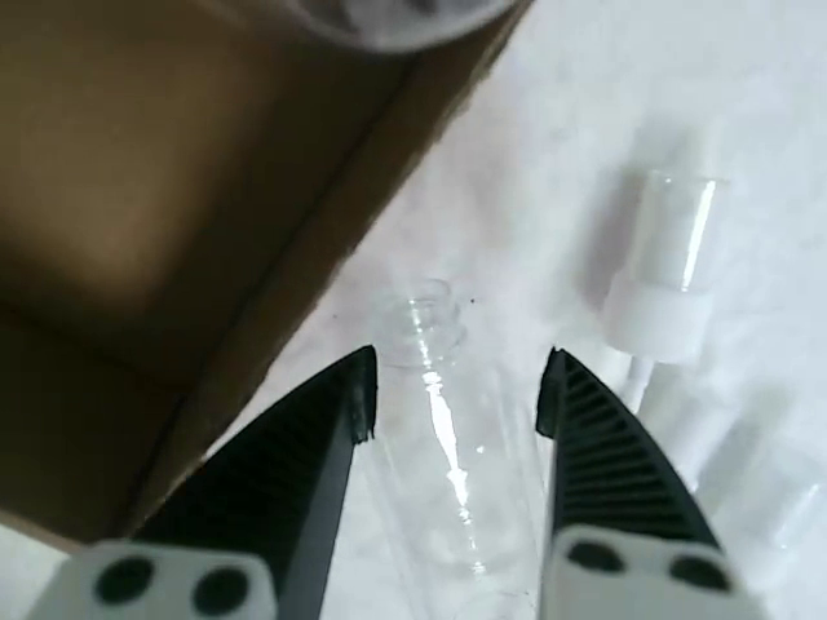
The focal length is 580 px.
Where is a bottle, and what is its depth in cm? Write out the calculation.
Location: (446, 461)
Edges: (368, 451), (531, 449)
Size in pixels = sqrt((531 - 368)**2 + (451 - 449)**2) = 163 px
Actual size ~ 4.7 cm
Depth = focal length * actual size / size in pixels = 580 * 4.7 / 163 = 16.7 cm
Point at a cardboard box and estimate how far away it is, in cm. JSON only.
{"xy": [197, 164], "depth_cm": 13.9}
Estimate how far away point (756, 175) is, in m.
0.146
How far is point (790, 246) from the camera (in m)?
0.153
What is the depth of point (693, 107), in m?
0.140
